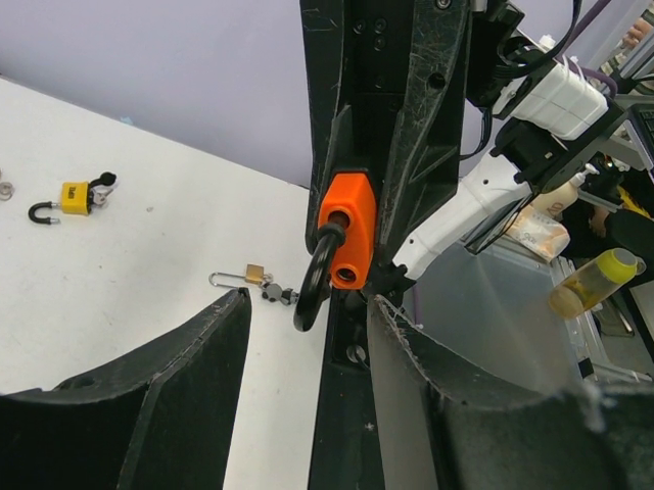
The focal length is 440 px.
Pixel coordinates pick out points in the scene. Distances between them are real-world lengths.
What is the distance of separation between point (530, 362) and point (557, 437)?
0.869 metres

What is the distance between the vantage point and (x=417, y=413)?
0.212ft

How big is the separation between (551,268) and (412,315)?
43.9cm

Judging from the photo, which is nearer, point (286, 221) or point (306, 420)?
point (306, 420)

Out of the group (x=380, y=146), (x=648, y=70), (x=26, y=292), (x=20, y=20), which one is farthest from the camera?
(x=20, y=20)

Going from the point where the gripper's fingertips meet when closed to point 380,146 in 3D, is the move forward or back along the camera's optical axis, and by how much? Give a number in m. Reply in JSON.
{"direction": "forward", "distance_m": 0.084}

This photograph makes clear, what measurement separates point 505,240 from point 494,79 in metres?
0.770

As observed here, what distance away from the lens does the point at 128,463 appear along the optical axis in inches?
2.35

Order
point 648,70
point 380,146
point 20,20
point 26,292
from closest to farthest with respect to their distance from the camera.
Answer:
1. point 380,146
2. point 26,292
3. point 648,70
4. point 20,20

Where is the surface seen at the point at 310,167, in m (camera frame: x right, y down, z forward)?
(-0.034, -0.155, 0.890)

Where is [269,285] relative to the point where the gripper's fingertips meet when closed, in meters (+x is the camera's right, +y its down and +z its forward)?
(-0.082, 0.043, 0.529)

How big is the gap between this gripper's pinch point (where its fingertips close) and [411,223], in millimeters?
80

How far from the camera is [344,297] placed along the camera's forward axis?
71.6cm

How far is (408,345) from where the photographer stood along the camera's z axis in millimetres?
95

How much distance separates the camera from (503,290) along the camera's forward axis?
0.902m

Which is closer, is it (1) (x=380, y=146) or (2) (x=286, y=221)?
(1) (x=380, y=146)

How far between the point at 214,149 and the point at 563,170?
0.630 meters

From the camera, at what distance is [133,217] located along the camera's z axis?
678mm

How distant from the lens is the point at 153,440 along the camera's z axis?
0.068 meters

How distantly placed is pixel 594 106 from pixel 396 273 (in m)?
0.289

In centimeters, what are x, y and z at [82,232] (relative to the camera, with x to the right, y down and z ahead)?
(-35.3, -1.8, 62.9)

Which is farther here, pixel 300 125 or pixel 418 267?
pixel 300 125

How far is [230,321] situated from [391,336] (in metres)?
0.045

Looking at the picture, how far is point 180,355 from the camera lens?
0.289 ft

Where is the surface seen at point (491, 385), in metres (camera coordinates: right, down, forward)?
(0.027, 0.023, 0.072)

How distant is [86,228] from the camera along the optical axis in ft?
2.090

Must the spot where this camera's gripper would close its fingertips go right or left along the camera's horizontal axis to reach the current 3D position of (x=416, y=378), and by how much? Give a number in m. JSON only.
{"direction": "right", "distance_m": 0.023}
